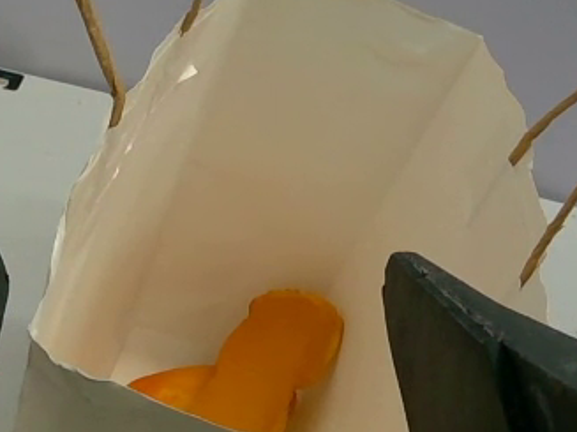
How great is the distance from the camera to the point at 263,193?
417 millimetres

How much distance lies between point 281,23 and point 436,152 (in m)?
0.102

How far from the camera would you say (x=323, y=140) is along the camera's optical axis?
1.273 feet

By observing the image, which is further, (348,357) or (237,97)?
(348,357)

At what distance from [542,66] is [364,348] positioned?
1.584ft

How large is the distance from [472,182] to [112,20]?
1.629ft

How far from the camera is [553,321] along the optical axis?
2.293ft

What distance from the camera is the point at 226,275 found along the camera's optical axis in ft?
1.525

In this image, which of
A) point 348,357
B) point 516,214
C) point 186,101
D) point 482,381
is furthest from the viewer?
point 348,357

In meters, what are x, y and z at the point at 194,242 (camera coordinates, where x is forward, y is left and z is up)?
(0.449, 0.062, -0.017)

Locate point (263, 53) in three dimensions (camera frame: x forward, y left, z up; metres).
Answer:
(0.360, 0.013, 0.085)

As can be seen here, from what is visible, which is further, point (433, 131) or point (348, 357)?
point (348, 357)

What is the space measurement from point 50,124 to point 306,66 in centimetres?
40.0

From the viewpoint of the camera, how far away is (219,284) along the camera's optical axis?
472 millimetres

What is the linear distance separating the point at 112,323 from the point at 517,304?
27.7 centimetres

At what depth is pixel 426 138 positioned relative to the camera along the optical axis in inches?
14.62

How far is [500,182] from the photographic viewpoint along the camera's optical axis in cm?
29.5

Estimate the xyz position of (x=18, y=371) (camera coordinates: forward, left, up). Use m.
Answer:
(0.471, 0.189, -0.109)

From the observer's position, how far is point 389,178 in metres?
0.394

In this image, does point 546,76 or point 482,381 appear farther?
point 546,76

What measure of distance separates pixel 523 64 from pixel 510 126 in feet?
1.598

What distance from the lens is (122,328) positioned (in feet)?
1.590

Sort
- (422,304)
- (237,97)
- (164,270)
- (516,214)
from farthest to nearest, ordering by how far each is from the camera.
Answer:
1. (164,270)
2. (237,97)
3. (516,214)
4. (422,304)
